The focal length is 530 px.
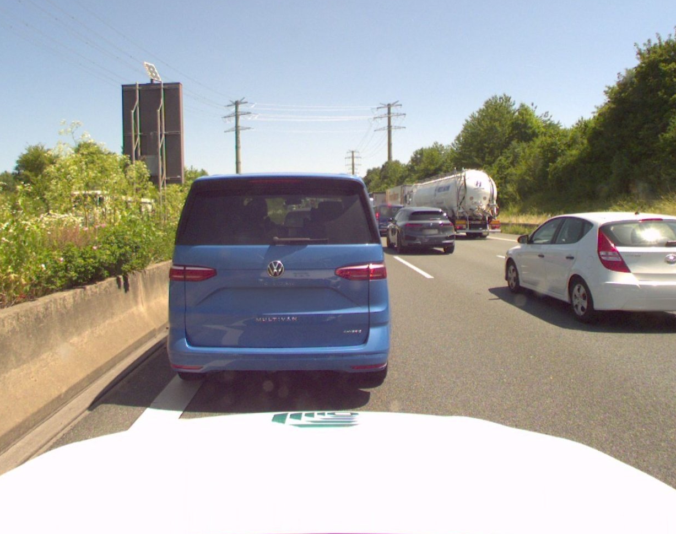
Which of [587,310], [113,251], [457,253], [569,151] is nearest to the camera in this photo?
[113,251]

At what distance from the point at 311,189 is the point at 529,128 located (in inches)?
2553

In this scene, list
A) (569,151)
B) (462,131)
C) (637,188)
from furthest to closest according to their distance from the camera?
(462,131) → (569,151) → (637,188)

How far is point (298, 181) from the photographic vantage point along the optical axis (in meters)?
4.23

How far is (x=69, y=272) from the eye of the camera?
17.3 feet

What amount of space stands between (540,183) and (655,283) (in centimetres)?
4912

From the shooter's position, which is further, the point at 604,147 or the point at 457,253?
the point at 604,147

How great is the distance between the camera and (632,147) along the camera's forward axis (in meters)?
35.7

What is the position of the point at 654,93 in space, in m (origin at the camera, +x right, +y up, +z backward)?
(19.46, 10.66, -33.27)

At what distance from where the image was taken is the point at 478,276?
12426 mm

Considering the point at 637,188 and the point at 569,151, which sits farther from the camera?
the point at 569,151

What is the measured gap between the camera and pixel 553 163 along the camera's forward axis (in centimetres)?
4403

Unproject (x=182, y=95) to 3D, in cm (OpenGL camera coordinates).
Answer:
(-333, 361, -1086)

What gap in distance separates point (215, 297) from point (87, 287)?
1.86 metres

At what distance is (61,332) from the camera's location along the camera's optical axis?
4.77 metres

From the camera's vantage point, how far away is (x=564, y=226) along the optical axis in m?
8.18

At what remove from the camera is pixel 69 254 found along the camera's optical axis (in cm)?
524

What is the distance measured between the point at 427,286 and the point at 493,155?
61484 mm

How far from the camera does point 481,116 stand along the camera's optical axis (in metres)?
69.2

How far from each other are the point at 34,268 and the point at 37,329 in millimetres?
626

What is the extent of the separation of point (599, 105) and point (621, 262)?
1387 inches

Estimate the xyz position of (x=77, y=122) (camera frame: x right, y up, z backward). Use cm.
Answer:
(-307, 167, -596)

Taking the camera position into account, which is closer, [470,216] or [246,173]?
[246,173]
